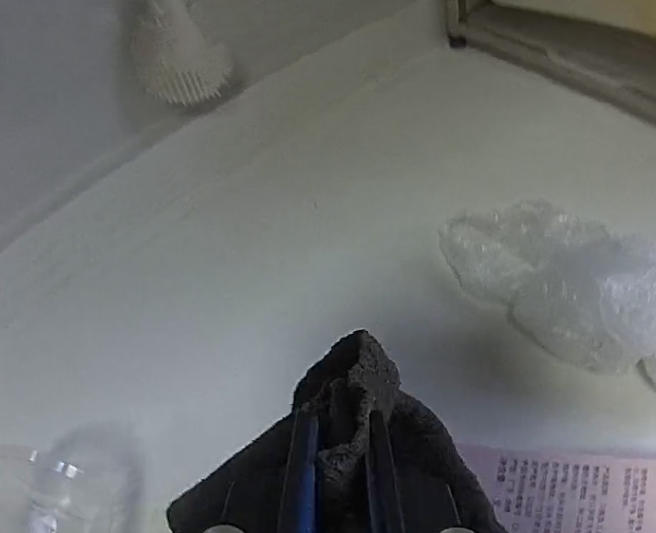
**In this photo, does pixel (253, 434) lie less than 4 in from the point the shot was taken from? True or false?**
false

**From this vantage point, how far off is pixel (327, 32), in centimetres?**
around 33.0 cm

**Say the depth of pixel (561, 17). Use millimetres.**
around 347 mm

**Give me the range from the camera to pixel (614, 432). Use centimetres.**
around 19.3 cm

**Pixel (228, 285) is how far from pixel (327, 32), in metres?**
around 0.168 m

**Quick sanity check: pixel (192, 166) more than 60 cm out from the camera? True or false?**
false

